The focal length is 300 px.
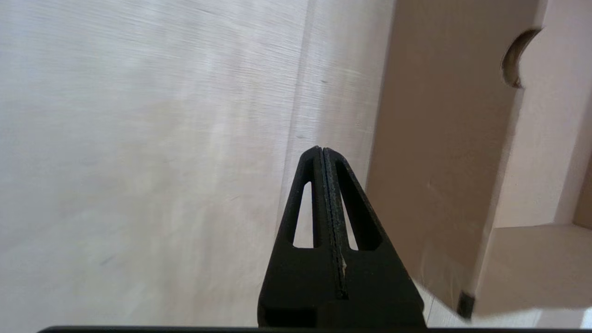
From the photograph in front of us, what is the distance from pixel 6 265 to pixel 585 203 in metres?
0.58

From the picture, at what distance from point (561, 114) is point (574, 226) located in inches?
5.89

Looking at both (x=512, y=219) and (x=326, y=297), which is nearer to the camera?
(x=326, y=297)

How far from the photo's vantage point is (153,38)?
0.20 metres

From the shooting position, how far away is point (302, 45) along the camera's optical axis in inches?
9.08

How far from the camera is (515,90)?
0.16 meters

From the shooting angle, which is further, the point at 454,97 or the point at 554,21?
the point at 554,21

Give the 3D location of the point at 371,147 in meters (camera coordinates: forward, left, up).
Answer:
(0.270, -0.068, 0.017)

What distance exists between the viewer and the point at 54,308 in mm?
215

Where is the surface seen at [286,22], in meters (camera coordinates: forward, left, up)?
(0.223, 0.007, 0.106)

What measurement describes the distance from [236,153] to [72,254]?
0.448 feet

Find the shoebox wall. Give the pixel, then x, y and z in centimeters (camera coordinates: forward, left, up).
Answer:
[439,162], at (20.1, -9.7, 0.3)

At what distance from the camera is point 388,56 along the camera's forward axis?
9.99 inches

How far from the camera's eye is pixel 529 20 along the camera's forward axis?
0.508 feet

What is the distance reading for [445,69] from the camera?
0.20 meters

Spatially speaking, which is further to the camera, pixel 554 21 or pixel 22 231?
pixel 554 21

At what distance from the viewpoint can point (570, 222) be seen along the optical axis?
0.38 metres

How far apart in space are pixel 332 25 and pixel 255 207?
157mm
